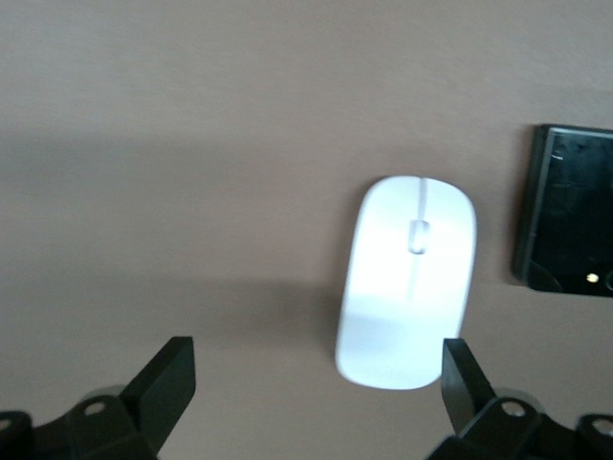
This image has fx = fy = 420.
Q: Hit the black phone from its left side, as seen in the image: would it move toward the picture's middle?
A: No.
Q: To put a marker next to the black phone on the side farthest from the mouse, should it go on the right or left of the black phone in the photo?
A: Right.
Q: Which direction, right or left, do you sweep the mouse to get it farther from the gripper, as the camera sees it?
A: Right.
